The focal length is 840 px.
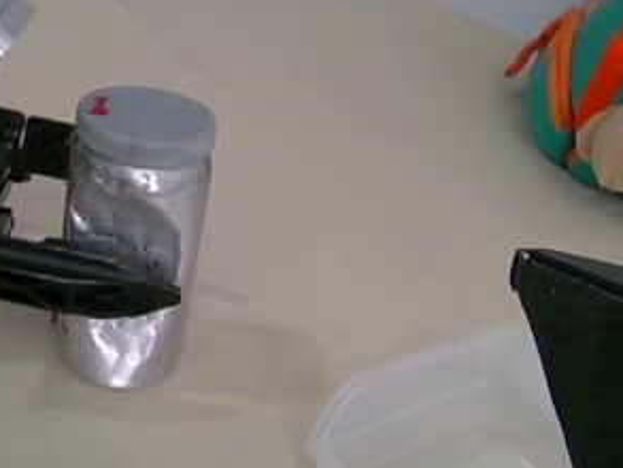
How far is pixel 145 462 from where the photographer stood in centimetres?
28.7

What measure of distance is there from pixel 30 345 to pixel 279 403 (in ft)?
0.327

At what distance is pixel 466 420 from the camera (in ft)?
1.109

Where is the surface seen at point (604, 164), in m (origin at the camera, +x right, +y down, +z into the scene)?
(0.165, -0.040, 0.509)

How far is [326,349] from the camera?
0.359 metres

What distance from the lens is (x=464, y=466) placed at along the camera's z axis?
317 mm

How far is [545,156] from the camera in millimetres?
602

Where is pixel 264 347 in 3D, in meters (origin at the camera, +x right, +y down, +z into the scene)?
(-0.020, 0.047, 0.350)

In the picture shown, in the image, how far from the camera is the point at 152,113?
11.36 inches

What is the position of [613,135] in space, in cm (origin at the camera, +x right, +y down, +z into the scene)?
(16.6, -5.6, 49.9)

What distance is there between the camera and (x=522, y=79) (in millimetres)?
738

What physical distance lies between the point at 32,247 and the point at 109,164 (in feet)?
0.126

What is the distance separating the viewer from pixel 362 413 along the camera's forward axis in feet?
1.024

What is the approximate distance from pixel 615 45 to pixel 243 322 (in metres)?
0.315

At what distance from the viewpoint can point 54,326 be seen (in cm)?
32.9
